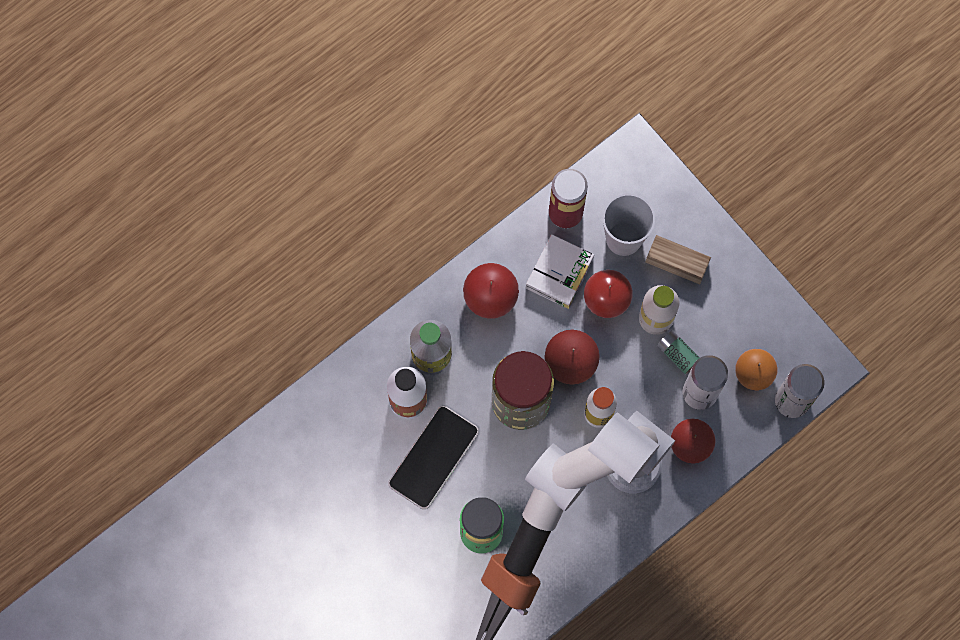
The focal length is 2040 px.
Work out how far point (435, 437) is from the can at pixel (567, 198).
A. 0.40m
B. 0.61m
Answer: A
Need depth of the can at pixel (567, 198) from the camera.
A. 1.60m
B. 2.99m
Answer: B
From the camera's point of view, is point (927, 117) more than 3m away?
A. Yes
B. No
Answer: A
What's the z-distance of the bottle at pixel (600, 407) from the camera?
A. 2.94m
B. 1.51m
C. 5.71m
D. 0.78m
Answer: A
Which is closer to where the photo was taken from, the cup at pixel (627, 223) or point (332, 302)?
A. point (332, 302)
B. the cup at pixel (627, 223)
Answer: B
